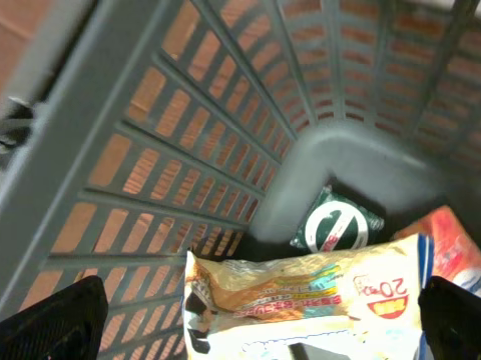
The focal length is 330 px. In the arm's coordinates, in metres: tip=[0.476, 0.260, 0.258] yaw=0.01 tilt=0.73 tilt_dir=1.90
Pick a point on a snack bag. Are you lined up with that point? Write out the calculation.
Snack bag: pixel (330, 300)
Going straight down, the gripper lands at: (317, 270)
Gap right in the image ≈ 0.011 m
Gap up in the image ≈ -0.020 m
Image right, in the arm's axes = (cos(yaw), sin(yaw)) = (cos(0.01), sin(0.01)) = (1.000, 0.010)
Image up, in the arm's axes = (-sin(yaw), cos(yaw)) = (-0.010, 1.000)
Move = gap right × image right + gap up × image up = 0.011 × (1.000, 0.010) + (-0.020) × (-0.010, 1.000) = (0.011, -0.020) m
Goal = tip + move = (0.476, 0.260) + (0.011, -0.020) = (0.487, 0.240) m
Length of the move = √(0.011² + (-0.020)²) = 0.023 m
Lined up (within 0.02 m)? 0.023 ≥ 0.02, so no
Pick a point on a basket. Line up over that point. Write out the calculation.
Basket: pixel (227, 103)
Going straight down, the gripper lands at: (317, 270)
Gap right in the image ≈ -0.046 m
Gap up in the image ≈ 0.110 m
Image right, in the arm's axes = (cos(yaw), sin(yaw)) = (cos(0.01), sin(0.01)) = (1.000, 0.010)
Image up, in the arm's axes = (-sin(yaw), cos(yaw)) = (-0.010, 1.000)
Move = gap right × image right + gap up × image up = -0.046 × (1.000, 0.010) + 0.110 × (-0.010, 1.000) = (-0.047, 0.110) m
Goal = tip + move = (0.476, 0.260) + (-0.047, 0.110) = (0.429, 0.370) m
Length of the move = √((-0.047)² + 0.110²) = 0.120 m
Already lined up (within 0.02 m)? 0.120 ≥ 0.02, so no
